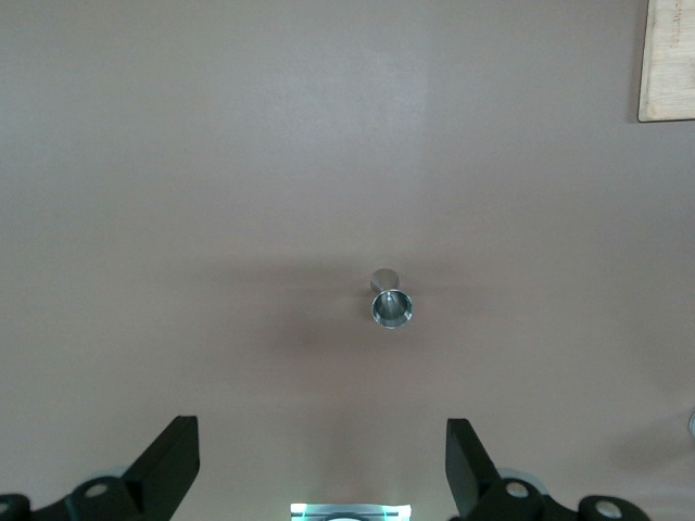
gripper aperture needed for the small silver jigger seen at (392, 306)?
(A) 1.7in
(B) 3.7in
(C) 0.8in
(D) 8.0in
A
